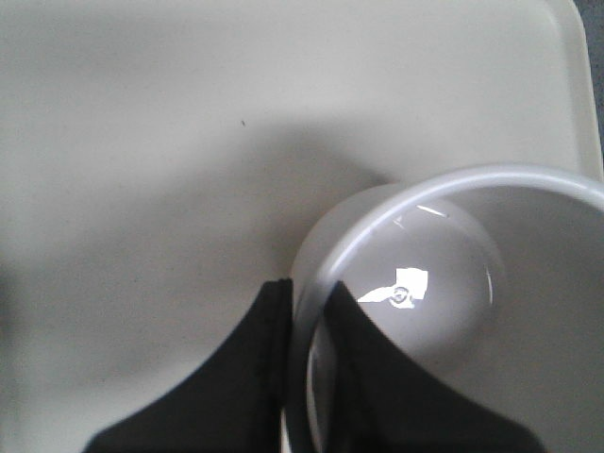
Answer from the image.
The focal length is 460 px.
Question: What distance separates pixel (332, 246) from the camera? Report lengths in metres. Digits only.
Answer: 0.104

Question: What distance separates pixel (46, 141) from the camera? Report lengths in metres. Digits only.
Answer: 0.149

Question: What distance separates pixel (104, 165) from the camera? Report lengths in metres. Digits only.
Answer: 0.156

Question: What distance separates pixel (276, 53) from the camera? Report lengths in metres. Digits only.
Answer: 0.186

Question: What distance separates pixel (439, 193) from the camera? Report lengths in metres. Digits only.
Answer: 0.106

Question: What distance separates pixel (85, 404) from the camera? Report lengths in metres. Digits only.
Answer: 0.148

